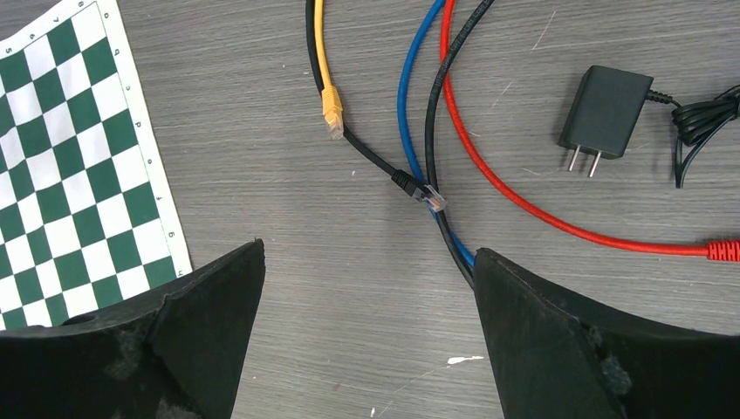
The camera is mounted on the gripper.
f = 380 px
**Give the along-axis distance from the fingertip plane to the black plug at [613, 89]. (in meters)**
Roughly 0.116 meters.

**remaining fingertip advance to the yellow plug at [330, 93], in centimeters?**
Looks like 16.8 centimeters.

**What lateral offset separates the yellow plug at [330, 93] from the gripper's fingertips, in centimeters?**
Roughly 2.9 centimeters to the left for the yellow plug at [330, 93].

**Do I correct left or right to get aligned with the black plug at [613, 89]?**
Easy: right.

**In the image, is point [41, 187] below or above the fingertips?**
Point [41, 187] appears above the fingertips in the image.

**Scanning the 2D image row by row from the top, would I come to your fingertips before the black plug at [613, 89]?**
No.

